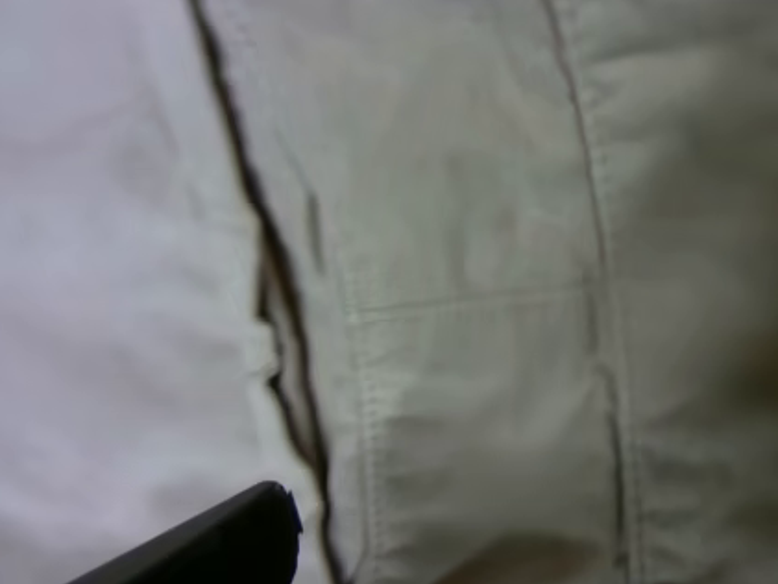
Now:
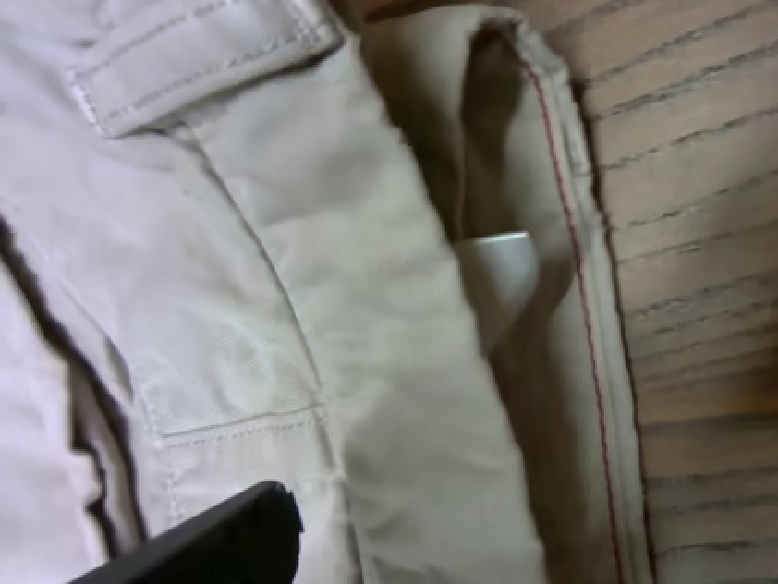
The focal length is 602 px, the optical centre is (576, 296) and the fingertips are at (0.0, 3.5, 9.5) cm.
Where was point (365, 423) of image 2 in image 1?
[656, 303]
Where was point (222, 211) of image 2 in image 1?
[535, 43]
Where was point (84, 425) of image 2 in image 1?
[267, 293]
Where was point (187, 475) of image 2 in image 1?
[388, 356]
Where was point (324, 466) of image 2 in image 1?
[584, 351]
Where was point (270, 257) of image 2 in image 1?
[581, 103]
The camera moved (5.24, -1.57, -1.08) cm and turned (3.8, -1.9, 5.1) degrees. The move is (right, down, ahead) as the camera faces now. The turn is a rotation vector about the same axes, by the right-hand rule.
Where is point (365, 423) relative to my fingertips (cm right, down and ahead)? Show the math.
Same point in image 1: (656, 303)
Lens distortion: small
Without the rotation = (656, 303) rotated by (-3.8, 1.9, -5.1) degrees = (679, 335)
Parallax in x = 679 - 365 = 314 px
Pixels from centre = 679 - 576 = 103 px
Depth = (focal length · move right - pixels from centre · move ahead) / parallax = (602 · 5.24 - 103 · (-1.08)) / 314 = (3154.48 - (-111.24)) / 314 = 3265.72 / 314 = 10.4 cm
Right of the camera = (x - centre x) · depth / focal length = (365 - 576) · 10.4 / 602 = -3.6 cm
Down from the camera = (y - centre y) · depth / focal length = (423 - 296) · 10.4 / 602 = 2.2 cm
Offset = (right, down, depth) - fingertips = (-3.6, 2.2, 10.4) - (0.0, 3.5, 9.5) = (-3.6, -1.3, 0.9) cm
Between the fingers? maybe
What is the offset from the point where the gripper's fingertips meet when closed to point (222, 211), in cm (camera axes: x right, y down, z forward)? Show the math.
Same point in image 1: (535, 43)
Lens distortion: small
Without the rotation = (535, 43) rotated by (-3.8, 1.9, -5.1) degrees = (536, 93)
Parallax in x = 536 - 222 = 314 px
Pixels from centre = 536 - 576 = -40 px
Depth = (focal length · move right - pixels from centre · move ahead) / parallax = (602 · 5.24 - (-40) · (-1.08)) / 314 = (3154.48 - 43.2) / 314 = 3111.28 / 314 = 9.9 cm
Right of the camera = (x - centre x) · depth / focal length = (222 - 576) · 9.9 / 602 = -5.8 cm
Down from the camera = (y - centre y) · depth / focal length = (211 - 296) · 9.9 / 602 = -1.4 cm
Offset = (right, down, depth) - fingertips = (-5.8, -1.4, 9.9) - (0.0, 3.5, 9.5) = (-5.8, -4.9, 0.4) cm
Between the fingers? no
